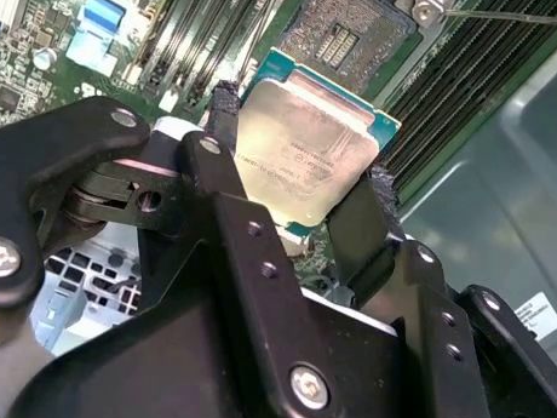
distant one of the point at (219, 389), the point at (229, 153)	the point at (229, 153)
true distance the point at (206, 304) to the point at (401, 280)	5.4 cm
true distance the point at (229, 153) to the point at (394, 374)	5.9 cm
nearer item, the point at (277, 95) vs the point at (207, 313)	the point at (207, 313)
